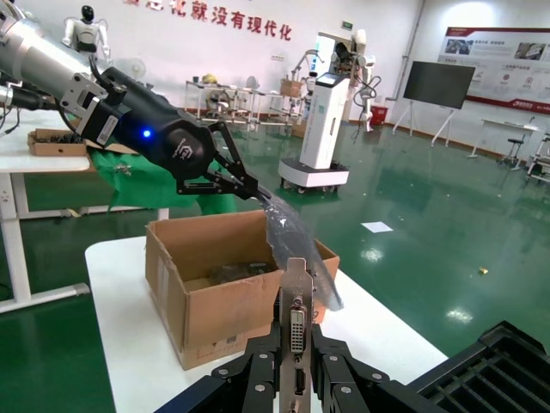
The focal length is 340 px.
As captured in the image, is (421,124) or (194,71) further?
(421,124)

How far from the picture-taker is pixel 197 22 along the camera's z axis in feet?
19.36

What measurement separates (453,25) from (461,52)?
61.9 centimetres

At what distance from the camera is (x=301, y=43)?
6995 millimetres

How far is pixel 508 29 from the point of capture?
580.9 centimetres

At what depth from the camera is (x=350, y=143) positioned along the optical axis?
20.353 ft

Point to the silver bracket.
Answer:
[296, 318]

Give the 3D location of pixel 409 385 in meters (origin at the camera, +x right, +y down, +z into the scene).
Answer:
(0.168, 0.224, 0.422)

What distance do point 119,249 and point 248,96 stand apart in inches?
242.50

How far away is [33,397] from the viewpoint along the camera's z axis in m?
1.17

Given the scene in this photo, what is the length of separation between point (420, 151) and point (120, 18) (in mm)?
5658

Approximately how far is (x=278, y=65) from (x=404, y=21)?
3177 mm

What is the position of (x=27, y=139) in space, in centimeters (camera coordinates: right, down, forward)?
(-115.7, -31.9, 154.1)

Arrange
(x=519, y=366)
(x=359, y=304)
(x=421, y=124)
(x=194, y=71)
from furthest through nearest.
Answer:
1. (x=421, y=124)
2. (x=194, y=71)
3. (x=359, y=304)
4. (x=519, y=366)

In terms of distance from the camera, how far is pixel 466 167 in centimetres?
564.6

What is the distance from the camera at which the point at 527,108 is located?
576.9cm

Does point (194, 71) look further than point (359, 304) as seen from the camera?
Yes

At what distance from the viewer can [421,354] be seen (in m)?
0.69
